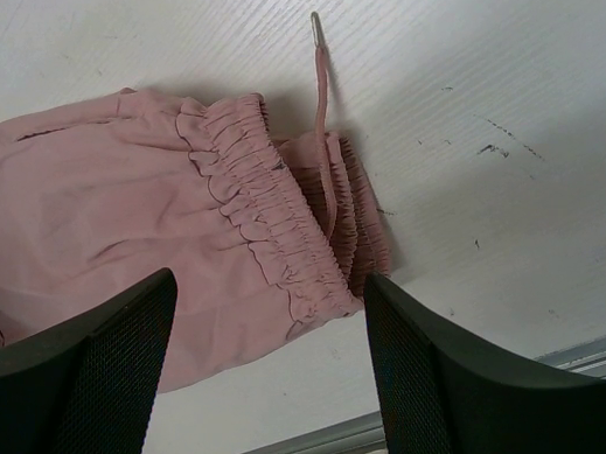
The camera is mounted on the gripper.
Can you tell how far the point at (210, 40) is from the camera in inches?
10.5in.
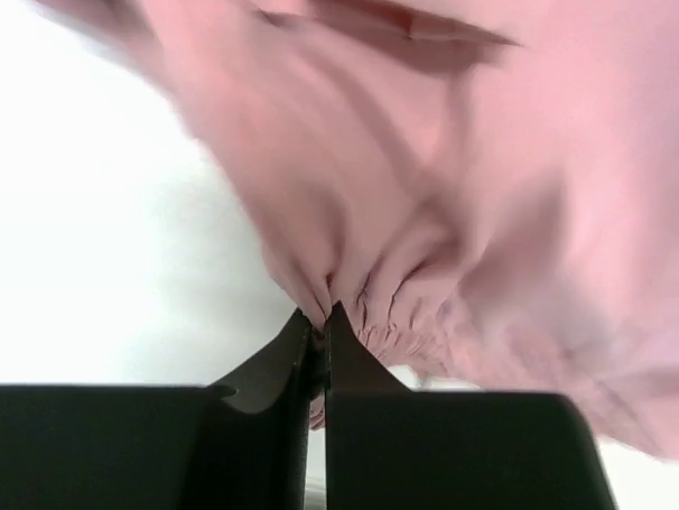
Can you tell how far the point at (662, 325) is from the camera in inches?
9.5in.
